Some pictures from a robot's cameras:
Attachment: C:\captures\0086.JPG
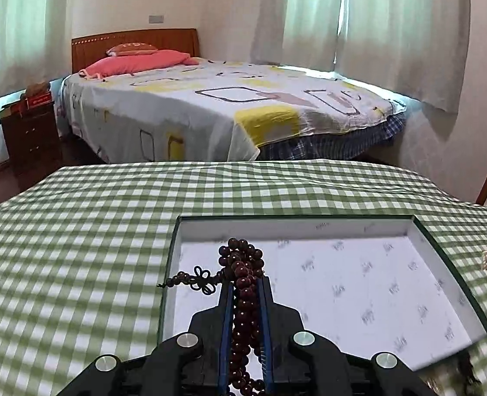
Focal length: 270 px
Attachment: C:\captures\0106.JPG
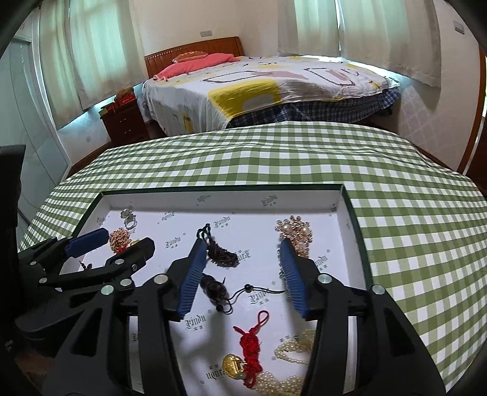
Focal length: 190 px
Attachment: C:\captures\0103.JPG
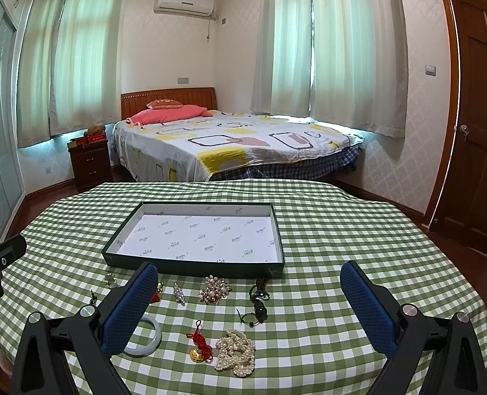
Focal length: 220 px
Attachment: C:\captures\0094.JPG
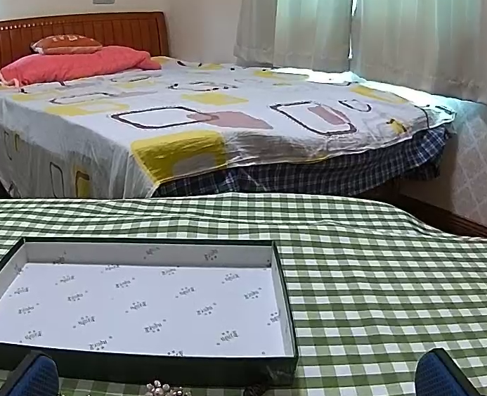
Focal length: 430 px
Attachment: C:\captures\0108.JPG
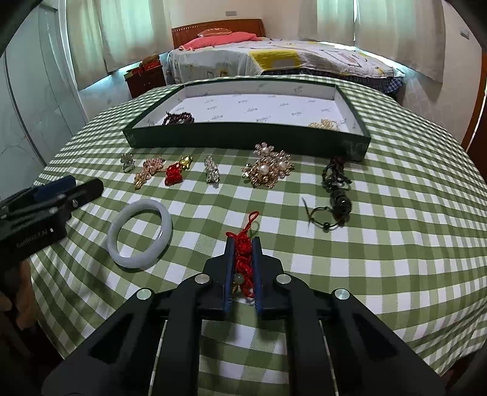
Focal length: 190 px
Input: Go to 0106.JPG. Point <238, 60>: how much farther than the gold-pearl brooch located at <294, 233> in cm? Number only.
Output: 159.9
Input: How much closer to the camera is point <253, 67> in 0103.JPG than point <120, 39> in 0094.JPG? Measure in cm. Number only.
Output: 52.7
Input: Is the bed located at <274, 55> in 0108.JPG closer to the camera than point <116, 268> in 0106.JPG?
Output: No.
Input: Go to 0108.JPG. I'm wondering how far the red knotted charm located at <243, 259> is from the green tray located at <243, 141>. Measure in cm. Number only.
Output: 13.6
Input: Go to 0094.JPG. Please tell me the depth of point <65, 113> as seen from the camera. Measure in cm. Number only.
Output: 112.0
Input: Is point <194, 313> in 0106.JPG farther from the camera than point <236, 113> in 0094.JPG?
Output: No.
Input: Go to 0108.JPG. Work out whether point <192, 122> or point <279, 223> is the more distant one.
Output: point <192, 122>
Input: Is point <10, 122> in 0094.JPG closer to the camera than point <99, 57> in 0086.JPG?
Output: Yes.
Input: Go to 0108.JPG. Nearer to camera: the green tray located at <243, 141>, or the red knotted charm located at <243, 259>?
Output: red knotted charm
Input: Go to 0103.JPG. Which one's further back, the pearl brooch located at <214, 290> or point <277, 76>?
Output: point <277, 76>
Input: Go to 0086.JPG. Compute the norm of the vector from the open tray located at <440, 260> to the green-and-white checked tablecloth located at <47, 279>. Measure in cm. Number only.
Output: 49.4
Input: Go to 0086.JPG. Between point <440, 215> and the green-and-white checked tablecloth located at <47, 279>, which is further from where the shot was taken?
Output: point <440, 215>
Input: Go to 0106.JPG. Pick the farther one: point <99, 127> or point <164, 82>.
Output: point <99, 127>
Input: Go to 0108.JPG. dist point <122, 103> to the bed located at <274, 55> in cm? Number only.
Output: 58.2
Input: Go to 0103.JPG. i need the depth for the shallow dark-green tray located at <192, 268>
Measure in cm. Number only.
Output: 34.5
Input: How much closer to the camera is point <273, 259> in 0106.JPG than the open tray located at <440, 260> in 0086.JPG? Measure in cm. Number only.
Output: 10.8
